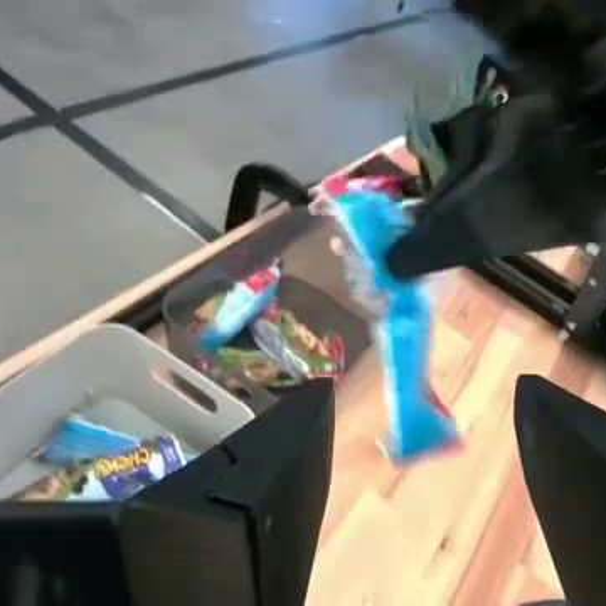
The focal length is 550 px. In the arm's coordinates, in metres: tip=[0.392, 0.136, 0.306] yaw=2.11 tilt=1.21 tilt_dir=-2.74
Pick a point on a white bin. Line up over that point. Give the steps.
White bin: pixel (157, 364)
Going straight down, the gripper lands: below the image
Error right in the image ≈ -0.089 m
Error up in the image ≈ 0.184 m
Image right, in the arm's axes = (cos(yaw), sin(yaw)) = (cos(2.11), sin(2.11)) = (-0.513, 0.858)
Image up, in the arm's axes = (-sin(yaw), cos(yaw)) = (-0.858, -0.513)
Move = error right × image right + error up × image up = -0.089 × (-0.513, 0.858) + 0.184 × (-0.858, -0.513) = (-0.112, -0.171) m
New position = tip + move = (0.392, 0.136) + (-0.112, -0.171) = (0.280, -0.035) m
Distance to move = √((-0.112)² + (-0.171)²) = 0.204 m
Lined up to begin with (within 0.02 m)? 0.204 ≥ 0.02, so no
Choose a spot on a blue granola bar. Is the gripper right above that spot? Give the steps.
Blue granola bar: pixel (403, 344)
Going straight down, the gripper lands: below the image
Error right in the image ≈ 0.017 m
Error up in the image ≈ 0.069 m
Image right, in the arm's axes = (cos(yaw), sin(yaw)) = (cos(2.11), sin(2.11)) = (-0.513, 0.858)
Image up, in the arm's axes = (-sin(yaw), cos(yaw)) = (-0.858, -0.513)
Move = error right × image right + error up × image up = 0.017 × (-0.513, 0.858) + 0.069 × (-0.858, -0.513) = (-0.068, -0.021) m
New position = tip + move = (0.392, 0.136) + (-0.068, -0.021) = (0.324, 0.115) m
Distance to move = √((-0.068)² + (-0.021)²) = 0.071 m
Lined up (within 0.02 m)? 0.071 ≥ 0.02, so no
